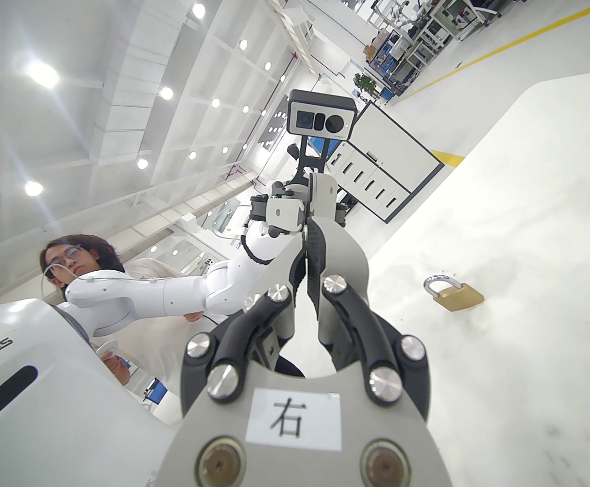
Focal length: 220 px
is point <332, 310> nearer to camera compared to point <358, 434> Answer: Nope
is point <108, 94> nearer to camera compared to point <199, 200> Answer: Yep
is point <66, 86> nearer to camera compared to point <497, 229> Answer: Nope
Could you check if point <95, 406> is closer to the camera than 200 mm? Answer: Nope
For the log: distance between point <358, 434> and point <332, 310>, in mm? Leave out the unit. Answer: 41
